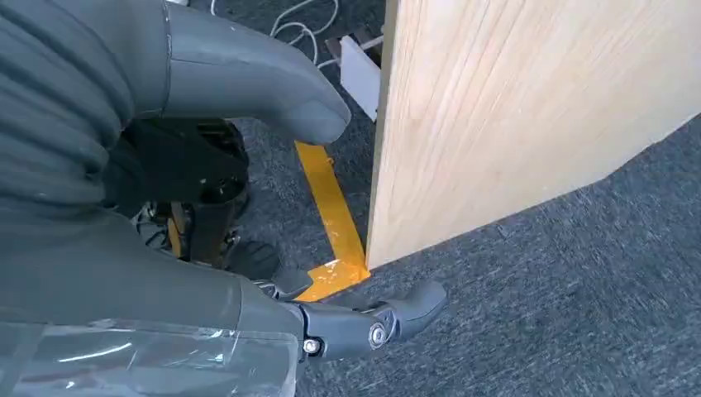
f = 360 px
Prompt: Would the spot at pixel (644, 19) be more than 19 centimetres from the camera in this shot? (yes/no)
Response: yes

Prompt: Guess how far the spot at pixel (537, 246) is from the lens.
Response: The camera sees the spot at pixel (537, 246) at a depth of 74.1 centimetres.

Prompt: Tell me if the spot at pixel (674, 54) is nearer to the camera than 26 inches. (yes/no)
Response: yes

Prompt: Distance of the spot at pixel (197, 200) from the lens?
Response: Measured from the camera, the spot at pixel (197, 200) is 37.7 centimetres away.

